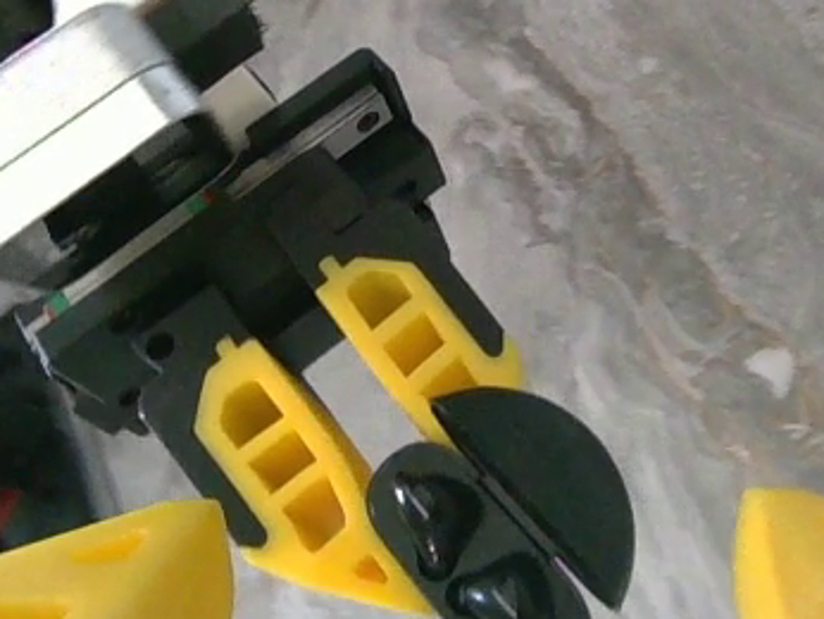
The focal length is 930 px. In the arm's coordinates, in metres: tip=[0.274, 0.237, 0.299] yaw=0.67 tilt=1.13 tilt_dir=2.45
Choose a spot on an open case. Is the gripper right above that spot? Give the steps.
Open case: at (494, 567)
Where the gripper would land: below the image
Gap right in the image ≈ -0.026 m
Gap up in the image ≈ 0.015 m
Image right, in the arm's axes = (cos(yaw), sin(yaw)) = (cos(0.67), sin(0.67)) = (0.784, 0.621)
Image up, in the arm's axes = (-sin(yaw), cos(yaw)) = (-0.621, 0.784)
Move = gap right × image right + gap up × image up = -0.026 × (0.784, 0.621) + 0.015 × (-0.621, 0.784) = (-0.030, -0.004) m
Goal = tip + move = (0.274, 0.237) + (-0.030, -0.004) = (0.244, 0.233) m
Length of the move = √((-0.030)² + (-0.004)²) = 0.030 m
Lined up (within 0.02 m)? 0.030 ≥ 0.02, so no
